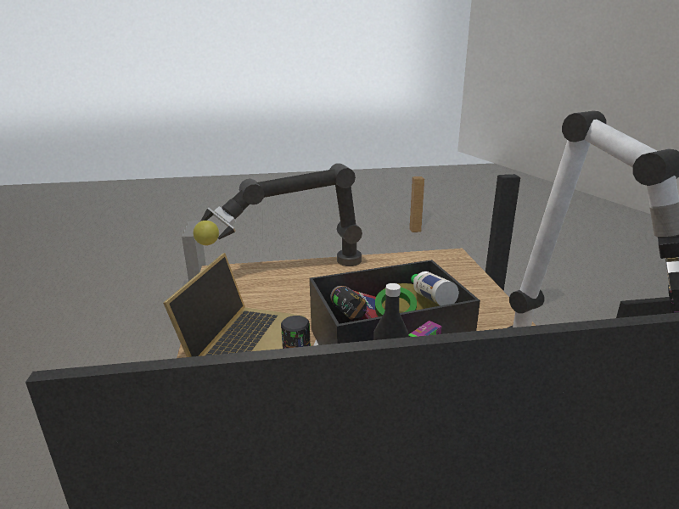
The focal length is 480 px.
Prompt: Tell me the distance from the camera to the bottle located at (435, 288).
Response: 1.23 m

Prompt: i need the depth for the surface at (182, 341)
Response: 1.21 m

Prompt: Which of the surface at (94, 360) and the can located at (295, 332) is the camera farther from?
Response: The surface at (94, 360)

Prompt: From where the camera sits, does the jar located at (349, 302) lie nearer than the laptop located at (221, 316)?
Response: Yes

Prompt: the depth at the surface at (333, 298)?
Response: 1.30 m

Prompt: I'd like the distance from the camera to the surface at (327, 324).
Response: 1.20 m

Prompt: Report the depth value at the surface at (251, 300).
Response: 1.57 m

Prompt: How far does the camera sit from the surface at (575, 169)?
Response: 1.07 m

